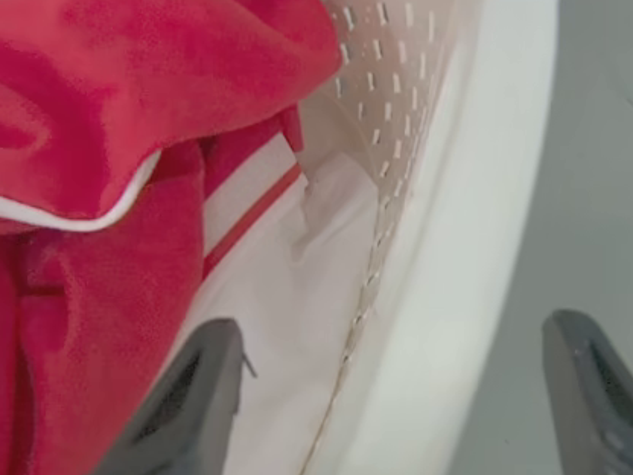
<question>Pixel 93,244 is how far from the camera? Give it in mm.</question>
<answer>161 mm</answer>
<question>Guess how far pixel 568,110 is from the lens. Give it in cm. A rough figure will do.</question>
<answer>24 cm</answer>
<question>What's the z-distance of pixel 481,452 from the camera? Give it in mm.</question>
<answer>226 mm</answer>
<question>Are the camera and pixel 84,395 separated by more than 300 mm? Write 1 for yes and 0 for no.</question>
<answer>0</answer>
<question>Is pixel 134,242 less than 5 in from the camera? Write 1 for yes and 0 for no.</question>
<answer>0</answer>
